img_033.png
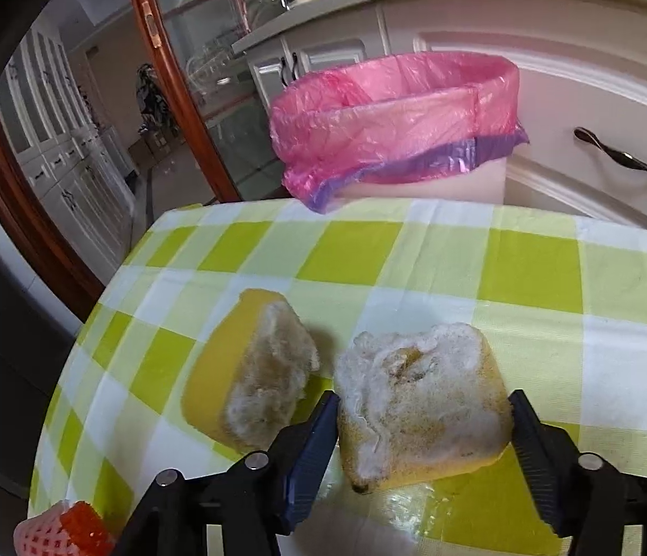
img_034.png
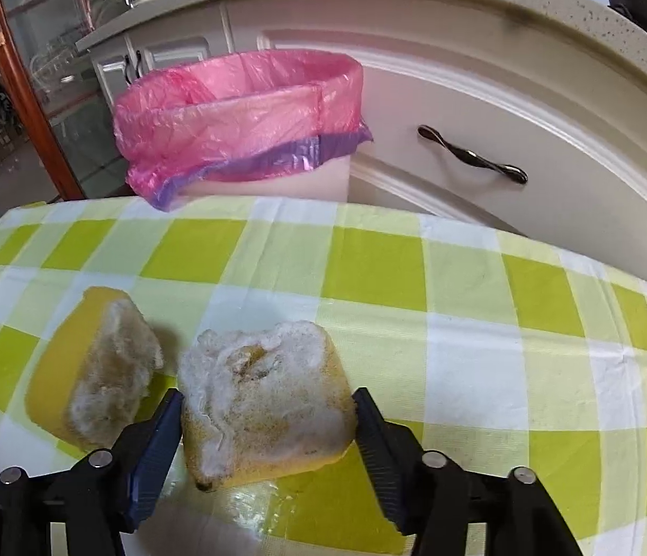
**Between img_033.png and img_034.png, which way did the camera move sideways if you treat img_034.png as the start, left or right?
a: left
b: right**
a: left

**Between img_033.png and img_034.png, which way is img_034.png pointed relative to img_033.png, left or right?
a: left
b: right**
b: right

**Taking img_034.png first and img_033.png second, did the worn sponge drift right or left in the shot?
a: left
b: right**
b: right

